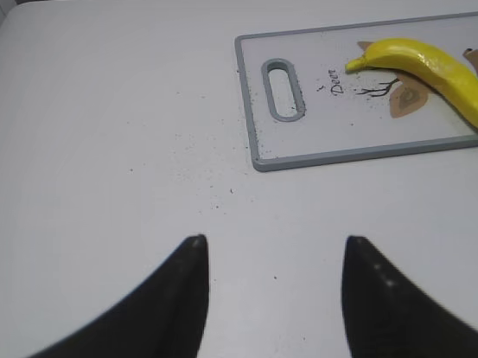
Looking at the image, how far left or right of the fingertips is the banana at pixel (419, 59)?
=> I'd say 168 millimetres right.
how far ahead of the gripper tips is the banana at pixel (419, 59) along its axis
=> 388 millimetres from the fingertips.
